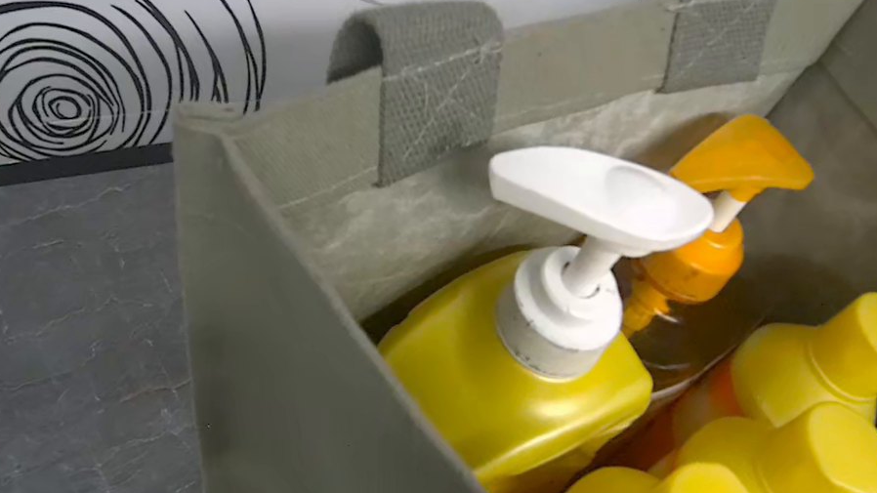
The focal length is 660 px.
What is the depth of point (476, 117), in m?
0.177
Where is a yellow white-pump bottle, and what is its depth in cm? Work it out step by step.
Position in the image: (511, 355)
Endpoints: (471, 271), (649, 379)
Apparent size = √((649 − 471)² + (379 − 271)²) = 208 px
True size ≈ 6.9 cm
Depth = focal length × true size / apparent size = 660 × 6.9 / 208 = 21.9 cm
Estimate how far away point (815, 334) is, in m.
0.240
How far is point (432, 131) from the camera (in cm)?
17.1
